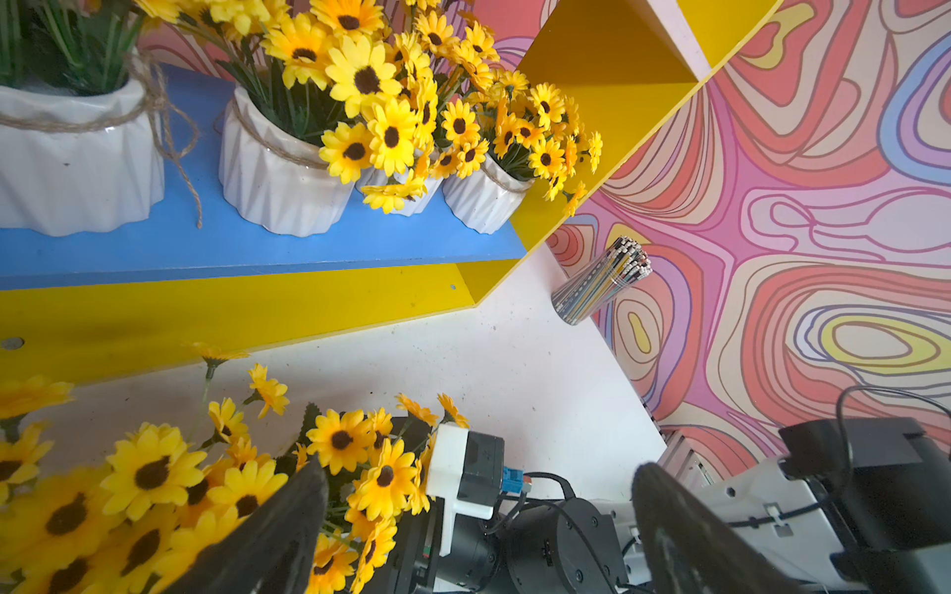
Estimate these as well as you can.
Question: What is the Euclidean distance from the gripper fingertips to the sunflower pot located at 289,196 (cm)? Just the number.
Answer: 22.3

Question: How much lateral travel brings the tool tip in line with the blue board located at 156,248 (cm)? Just the number. Use signs: + is left.
Answer: +19.8

Question: Along the approach axis only, how far from the fingertips to the blue board located at 156,248 (cm)? Just the number.
Answer: 13.2

Question: Up or down, and how much, to bring the fingers in line with the blue board located at 156,248 in the wrist camera picture (cm)? Just the number. Use signs: + is up.
Answer: +1.8

